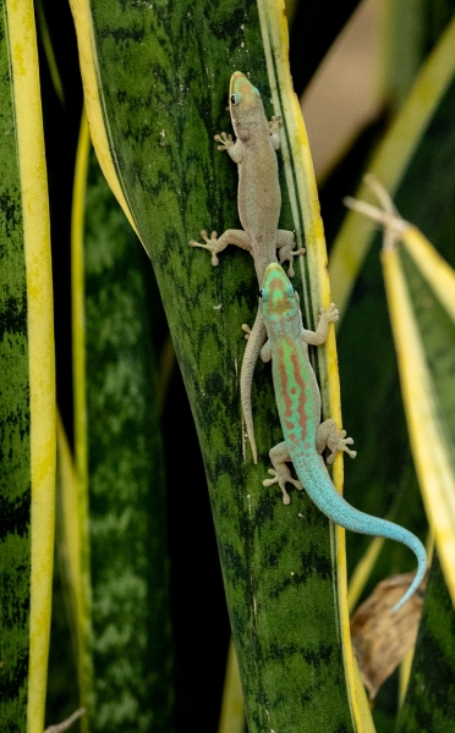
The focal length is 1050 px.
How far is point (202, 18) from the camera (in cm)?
23.2
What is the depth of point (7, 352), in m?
0.249
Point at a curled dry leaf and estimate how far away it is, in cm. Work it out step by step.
Location: (385, 629)
Endpoints: (369, 696), (405, 573)
Apparent span = sqrt((405 - 369)^2 + (696 - 573)^2) = 128 px
Physical span ≈ 3.7 cm
Distance = focal length * physical span / apparent span = 1050 * 3.7 / 128 = 30.4 cm
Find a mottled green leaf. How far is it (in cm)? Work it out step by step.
Location: (122, 478)
Endpoints: (83, 121), (132, 727)
Apparent span = sqrt((132 - 83)^2 + (727 - 121)^2) = 608 px
Physical span ≈ 17.3 cm
Distance = focal length * physical span / apparent span = 1050 * 17.3 / 608 = 29.9 cm
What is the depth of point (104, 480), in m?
0.294
